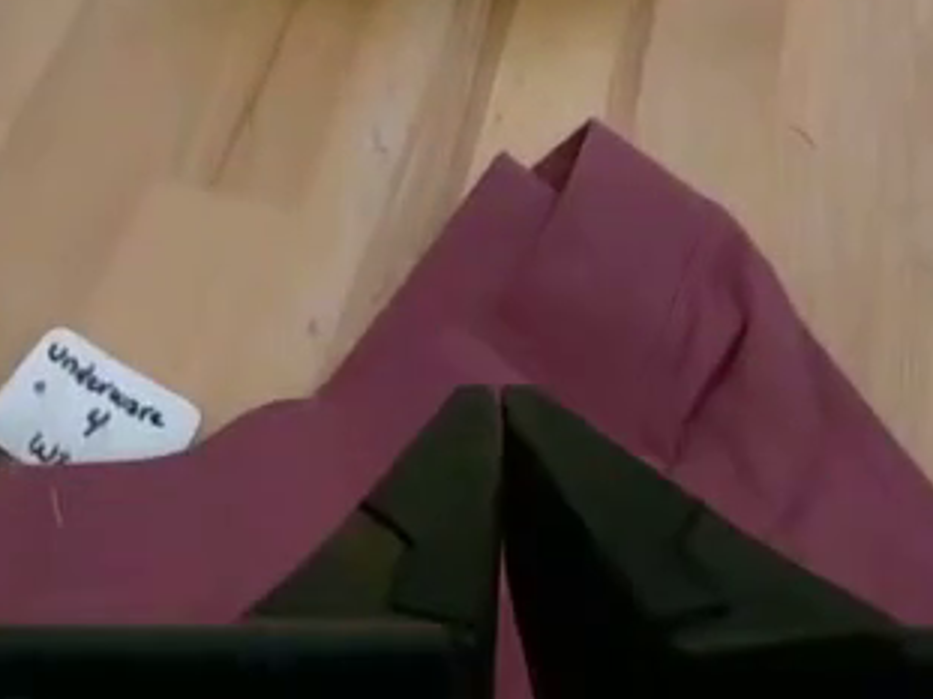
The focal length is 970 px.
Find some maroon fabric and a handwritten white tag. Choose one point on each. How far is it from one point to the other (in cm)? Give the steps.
Maroon fabric: at (637, 361), depth ≈ 26.4 cm
Handwritten white tag: at (97, 403), depth ≈ 25.9 cm
Difference across the image ≈ 14.6 cm
Depth difference = 26.4 − 25.9 = 0.5 cm
Total distance = √(difference across the image² + depth difference²) = √(14.6² + 0.5²) = 14.6 cm
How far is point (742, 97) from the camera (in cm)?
32.8
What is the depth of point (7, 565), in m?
0.233
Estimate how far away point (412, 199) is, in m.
0.299
